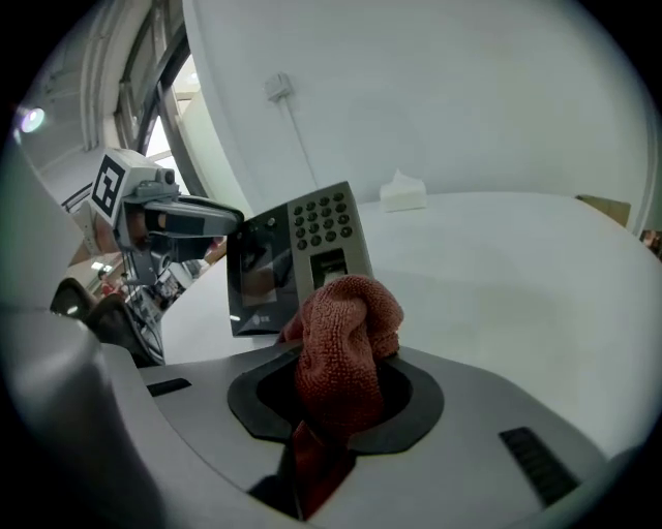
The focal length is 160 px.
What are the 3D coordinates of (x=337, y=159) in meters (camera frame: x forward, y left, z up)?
(0.481, 0.000, 0.353)

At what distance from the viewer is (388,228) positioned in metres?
0.29

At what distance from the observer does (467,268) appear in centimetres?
15.0

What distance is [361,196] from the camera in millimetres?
536

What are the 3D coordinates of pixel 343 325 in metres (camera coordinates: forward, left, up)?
(0.068, -0.003, -0.029)

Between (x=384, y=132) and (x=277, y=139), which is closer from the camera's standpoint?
(x=384, y=132)

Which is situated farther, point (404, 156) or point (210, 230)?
point (404, 156)

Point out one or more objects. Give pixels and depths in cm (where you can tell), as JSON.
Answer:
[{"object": "bunched red cloth", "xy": [347, 336]}, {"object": "small white box", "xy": [402, 191], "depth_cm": 30.6}]

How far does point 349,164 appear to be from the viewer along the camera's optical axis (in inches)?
18.95

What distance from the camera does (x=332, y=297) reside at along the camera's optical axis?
78 mm

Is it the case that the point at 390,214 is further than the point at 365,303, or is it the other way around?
the point at 390,214

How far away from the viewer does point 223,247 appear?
0.60 metres

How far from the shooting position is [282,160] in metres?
0.54

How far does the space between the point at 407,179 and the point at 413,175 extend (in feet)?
0.60

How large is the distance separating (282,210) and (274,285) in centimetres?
7.4

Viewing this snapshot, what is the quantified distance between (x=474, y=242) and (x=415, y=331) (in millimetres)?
160

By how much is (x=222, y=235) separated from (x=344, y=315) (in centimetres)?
15.4

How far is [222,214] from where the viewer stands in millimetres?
136
